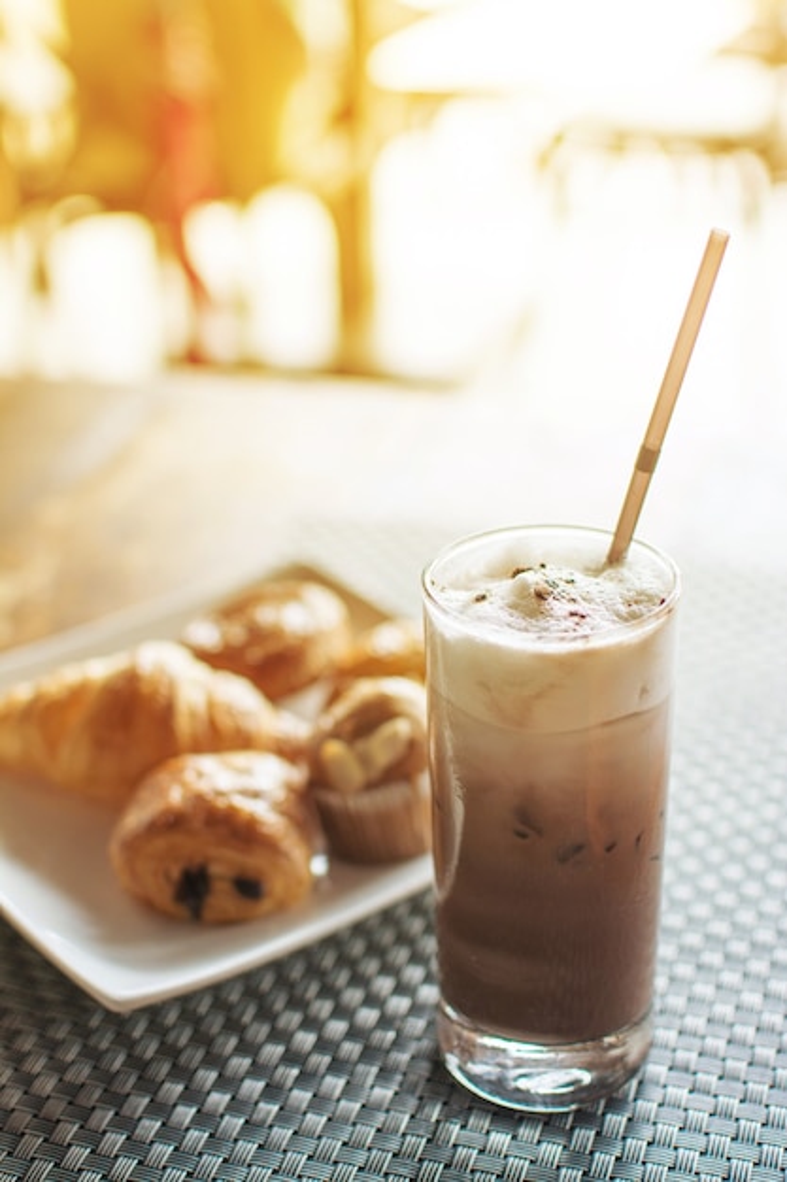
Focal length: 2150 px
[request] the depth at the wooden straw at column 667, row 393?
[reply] 56.9 centimeters
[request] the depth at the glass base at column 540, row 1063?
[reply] 60.5 centimeters
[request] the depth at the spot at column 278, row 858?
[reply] 67.8 centimeters
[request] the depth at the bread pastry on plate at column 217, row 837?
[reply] 67.9 centimeters
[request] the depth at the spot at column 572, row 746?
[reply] 57.1 centimeters
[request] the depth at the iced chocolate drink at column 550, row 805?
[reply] 57.8 centimeters
